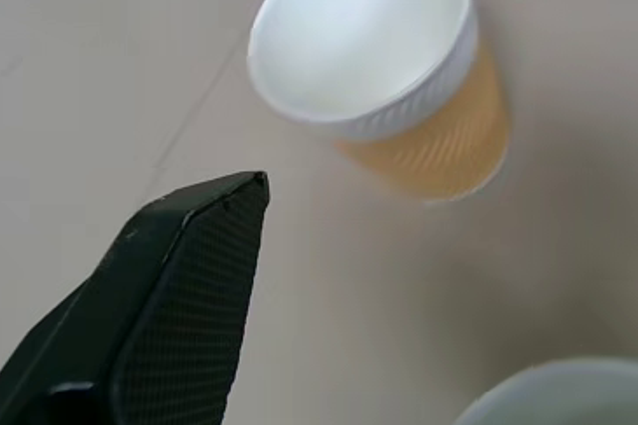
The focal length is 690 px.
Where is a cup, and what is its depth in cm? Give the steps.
Pixel: (369, 51)
Edge pixels: (269, 103), (483, 40)
Size in the image = sqrt((483 - 269)^2 + (103 - 40)^2) = 223 px
Real size ≈ 6.9 cm
Distance = focal length * real size / size in the image = 690 * 6.9 / 223 = 21.3 cm
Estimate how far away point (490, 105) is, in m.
0.240
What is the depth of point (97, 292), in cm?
6.6
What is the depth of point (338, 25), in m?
0.239
